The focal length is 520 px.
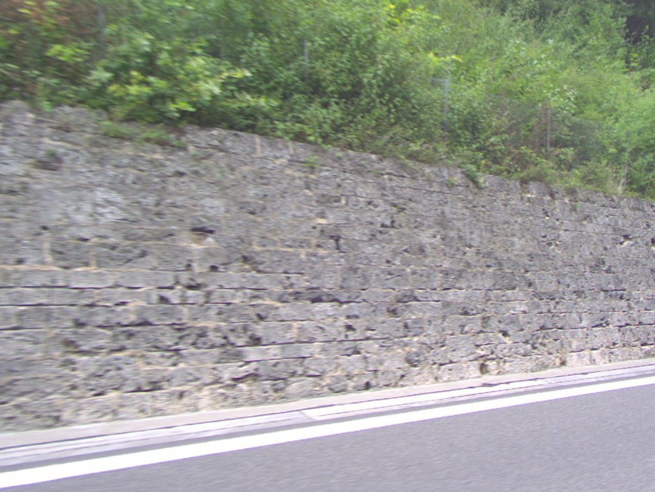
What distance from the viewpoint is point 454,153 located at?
29.3 ft

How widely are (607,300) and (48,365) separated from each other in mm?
8992

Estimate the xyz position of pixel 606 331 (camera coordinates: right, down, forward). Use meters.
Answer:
(5.02, 1.48, 9.23)

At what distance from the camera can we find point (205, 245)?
6.03 meters

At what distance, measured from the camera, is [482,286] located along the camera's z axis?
7986 mm

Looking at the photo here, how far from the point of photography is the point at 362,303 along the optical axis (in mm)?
6786

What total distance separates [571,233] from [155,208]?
7.33 m

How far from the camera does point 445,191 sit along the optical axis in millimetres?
8167

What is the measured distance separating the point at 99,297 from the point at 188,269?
36.9 inches

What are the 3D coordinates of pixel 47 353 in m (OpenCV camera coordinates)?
(-2.61, 0.97, 4.93)

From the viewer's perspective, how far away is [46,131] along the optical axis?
5.47 meters

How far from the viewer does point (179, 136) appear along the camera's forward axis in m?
6.20

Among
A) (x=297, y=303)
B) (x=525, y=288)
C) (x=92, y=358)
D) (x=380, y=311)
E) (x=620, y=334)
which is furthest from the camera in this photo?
(x=620, y=334)

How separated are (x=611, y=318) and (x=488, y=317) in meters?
3.11

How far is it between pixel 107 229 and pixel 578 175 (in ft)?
31.1

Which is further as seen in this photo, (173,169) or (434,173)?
(434,173)

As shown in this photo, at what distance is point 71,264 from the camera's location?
5.25 m

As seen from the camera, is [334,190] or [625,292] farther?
[625,292]

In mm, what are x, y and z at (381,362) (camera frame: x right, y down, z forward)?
(694, 1433, 6613)

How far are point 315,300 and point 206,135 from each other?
2.31 meters

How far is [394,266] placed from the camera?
7.23 m

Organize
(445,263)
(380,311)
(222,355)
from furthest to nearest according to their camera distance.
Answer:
(445,263) > (380,311) > (222,355)

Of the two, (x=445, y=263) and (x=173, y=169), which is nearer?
(x=173, y=169)
